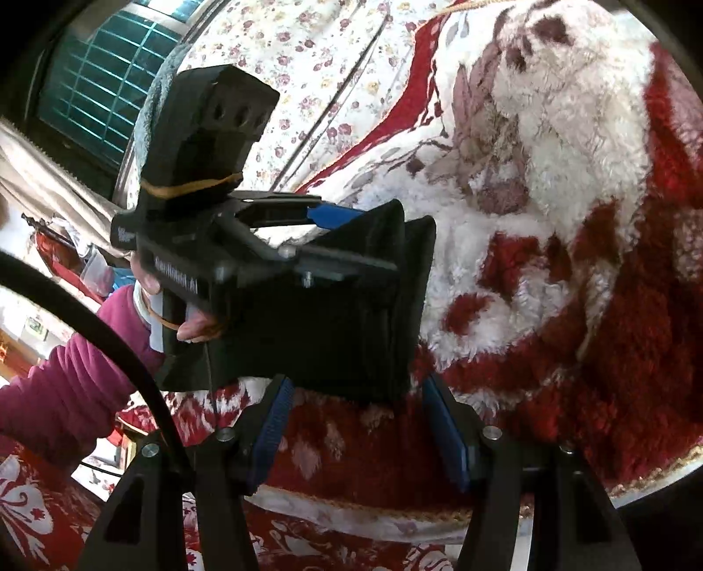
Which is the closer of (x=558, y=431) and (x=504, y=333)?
(x=558, y=431)

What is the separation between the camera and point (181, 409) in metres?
0.335

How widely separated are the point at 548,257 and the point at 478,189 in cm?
7.6

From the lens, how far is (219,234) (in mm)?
130

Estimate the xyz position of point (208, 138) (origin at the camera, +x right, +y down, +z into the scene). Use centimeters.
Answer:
(-8.0, -9.5, 11.3)

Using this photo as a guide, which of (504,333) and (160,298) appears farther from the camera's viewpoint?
(160,298)

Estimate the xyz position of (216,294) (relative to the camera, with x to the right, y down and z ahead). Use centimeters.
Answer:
(-6.3, -0.6, 11.5)

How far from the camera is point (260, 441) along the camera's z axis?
0.077 meters

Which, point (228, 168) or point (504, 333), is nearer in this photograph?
point (504, 333)

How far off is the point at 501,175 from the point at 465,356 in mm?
107

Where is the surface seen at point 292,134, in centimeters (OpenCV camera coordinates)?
(-13.0, -38.0, 49.5)

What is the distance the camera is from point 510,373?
0.096 m

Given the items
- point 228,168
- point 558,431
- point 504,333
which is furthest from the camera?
point 228,168

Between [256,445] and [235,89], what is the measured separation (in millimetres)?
166

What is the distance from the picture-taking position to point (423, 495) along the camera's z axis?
9.9 cm

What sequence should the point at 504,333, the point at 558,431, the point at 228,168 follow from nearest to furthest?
the point at 558,431 → the point at 504,333 → the point at 228,168

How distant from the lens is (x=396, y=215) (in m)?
0.162

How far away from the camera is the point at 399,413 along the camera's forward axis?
0.126 m

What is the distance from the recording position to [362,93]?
16.31 inches

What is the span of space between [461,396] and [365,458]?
0.060 m

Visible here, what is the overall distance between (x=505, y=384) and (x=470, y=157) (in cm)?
16.8

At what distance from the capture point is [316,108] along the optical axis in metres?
0.467

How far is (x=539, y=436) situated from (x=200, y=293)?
0.530 feet
